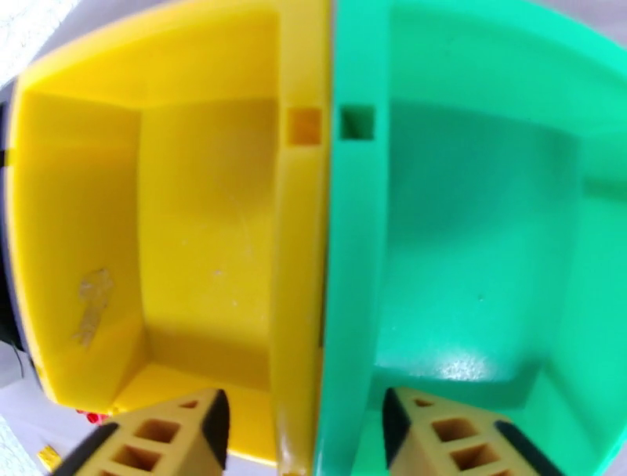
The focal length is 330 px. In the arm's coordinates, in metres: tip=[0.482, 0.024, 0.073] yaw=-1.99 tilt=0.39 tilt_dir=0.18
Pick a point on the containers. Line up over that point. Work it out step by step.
Containers: at (352, 235)
Where the gripper would land: (318, 405)
Offset right in the picture ≈ 0.010 m
Offset up in the picture ≈ 0.055 m
Picture right, in the arm's axes = (cos(yaw), sin(yaw)) = (cos(-1.99), sin(-1.99)) = (-0.407, -0.913)
Picture up, in the arm's axes = (-sin(yaw), cos(yaw)) = (0.913, -0.407)
Move = offset right × picture right + offset up × picture up = 0.010 × (-0.407, -0.913) + 0.055 × (0.913, -0.407) = (0.046, -0.032) m
Goal = tip + move = (0.482, 0.024) + (0.046, -0.032) = (0.528, -0.008) m
Distance to move = √(0.046² + (-0.032)²) = 0.056 m
Lined up before the move (within 0.02 m)? 0.056 ≥ 0.02, so no
